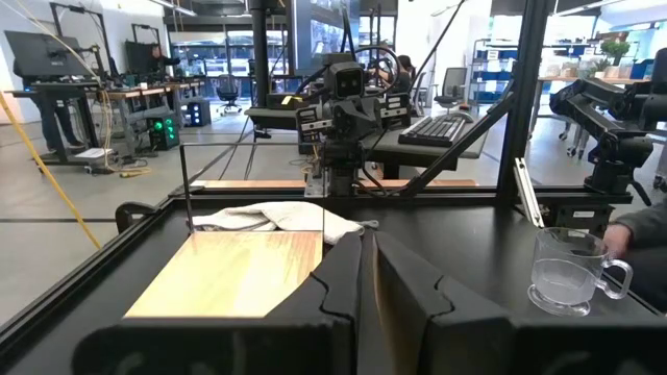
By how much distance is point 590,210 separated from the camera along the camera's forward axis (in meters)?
0.74

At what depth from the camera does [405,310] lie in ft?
0.24

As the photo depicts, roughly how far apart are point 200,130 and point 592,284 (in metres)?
5.31

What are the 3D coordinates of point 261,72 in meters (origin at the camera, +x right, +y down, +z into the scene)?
(-0.264, -0.416, 1.180)

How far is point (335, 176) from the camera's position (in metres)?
0.72

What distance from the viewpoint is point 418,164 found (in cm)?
93.3

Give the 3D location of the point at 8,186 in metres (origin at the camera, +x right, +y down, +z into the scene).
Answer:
(-3.242, -0.040, 3.309)

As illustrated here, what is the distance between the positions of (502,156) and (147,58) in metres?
5.20

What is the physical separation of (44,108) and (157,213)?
421.6cm

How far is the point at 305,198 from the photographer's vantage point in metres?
0.74

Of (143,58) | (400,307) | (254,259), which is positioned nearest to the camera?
(400,307)

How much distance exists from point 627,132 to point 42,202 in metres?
3.92

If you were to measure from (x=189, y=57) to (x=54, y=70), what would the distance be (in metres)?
1.75

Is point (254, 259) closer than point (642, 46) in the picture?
Yes

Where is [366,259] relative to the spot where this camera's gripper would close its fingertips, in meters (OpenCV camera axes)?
(0.036, 0.087, 0.409)

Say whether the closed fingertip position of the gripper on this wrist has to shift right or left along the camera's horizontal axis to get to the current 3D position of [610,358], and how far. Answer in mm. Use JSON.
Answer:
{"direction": "right", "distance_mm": 20}

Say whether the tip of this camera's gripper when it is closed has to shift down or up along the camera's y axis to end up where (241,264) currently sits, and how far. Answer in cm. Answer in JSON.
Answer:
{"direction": "down", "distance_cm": 7.5}

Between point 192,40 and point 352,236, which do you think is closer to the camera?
point 352,236

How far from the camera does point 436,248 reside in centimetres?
55.2

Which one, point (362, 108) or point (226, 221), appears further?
point (226, 221)

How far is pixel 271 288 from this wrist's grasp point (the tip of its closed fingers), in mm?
301

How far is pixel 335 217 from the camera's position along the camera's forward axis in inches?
25.21

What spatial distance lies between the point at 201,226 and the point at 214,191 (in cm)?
21.0

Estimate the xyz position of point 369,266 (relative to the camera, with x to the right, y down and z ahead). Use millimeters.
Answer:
(49, 111, 500)

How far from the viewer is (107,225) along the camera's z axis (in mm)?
2559

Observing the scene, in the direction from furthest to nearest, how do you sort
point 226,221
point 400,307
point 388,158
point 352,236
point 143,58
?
1. point 143,58
2. point 388,158
3. point 226,221
4. point 352,236
5. point 400,307

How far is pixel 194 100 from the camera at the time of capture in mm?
4985
